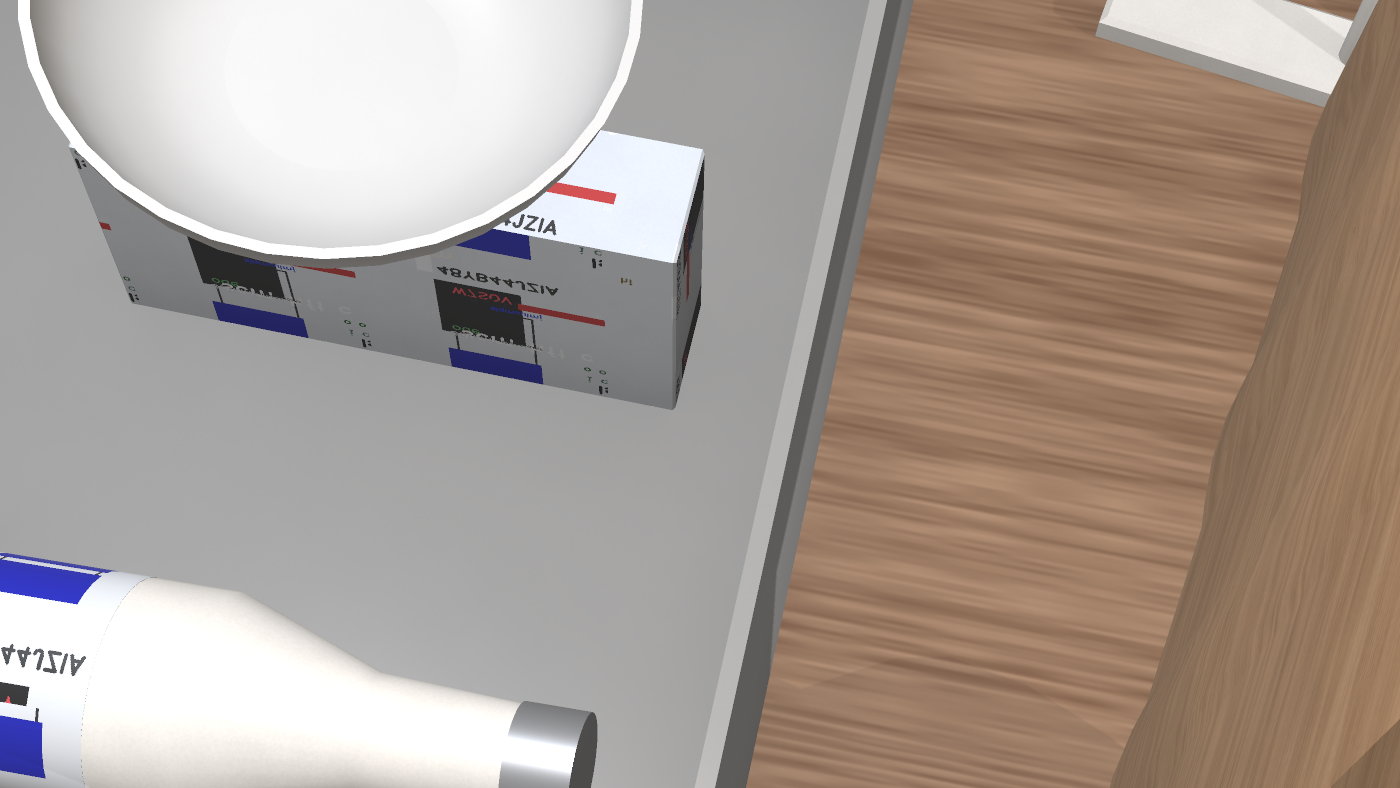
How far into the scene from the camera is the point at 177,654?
560 millimetres

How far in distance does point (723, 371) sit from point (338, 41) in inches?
6.10

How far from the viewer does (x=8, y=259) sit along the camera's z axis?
73.6cm

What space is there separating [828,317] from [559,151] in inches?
3.41

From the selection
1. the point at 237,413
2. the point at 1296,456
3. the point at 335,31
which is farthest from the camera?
the point at 237,413

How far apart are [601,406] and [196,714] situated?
0.20 metres

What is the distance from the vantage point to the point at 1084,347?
72.7 cm

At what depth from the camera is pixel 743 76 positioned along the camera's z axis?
0.76 metres

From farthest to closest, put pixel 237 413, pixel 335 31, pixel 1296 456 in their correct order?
pixel 237 413 → pixel 335 31 → pixel 1296 456

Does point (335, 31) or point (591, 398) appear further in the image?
point (591, 398)

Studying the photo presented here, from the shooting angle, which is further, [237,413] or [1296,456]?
[237,413]

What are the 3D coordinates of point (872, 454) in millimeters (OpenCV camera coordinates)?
(52, 18, 712)

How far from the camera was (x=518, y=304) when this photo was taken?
675mm

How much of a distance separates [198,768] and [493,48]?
0.22 metres

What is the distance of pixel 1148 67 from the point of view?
2.523 feet

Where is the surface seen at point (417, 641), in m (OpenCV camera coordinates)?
(-0.082, 0.072, 0.684)

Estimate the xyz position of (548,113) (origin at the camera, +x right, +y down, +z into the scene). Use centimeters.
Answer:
(-4.1, -7.7, 64.2)

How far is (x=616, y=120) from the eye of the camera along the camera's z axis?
29.81 inches

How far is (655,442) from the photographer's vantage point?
710 mm

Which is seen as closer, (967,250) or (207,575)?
(207,575)

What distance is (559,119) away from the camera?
2.091 feet

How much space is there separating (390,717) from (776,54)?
0.967ft

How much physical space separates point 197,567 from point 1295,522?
405 mm
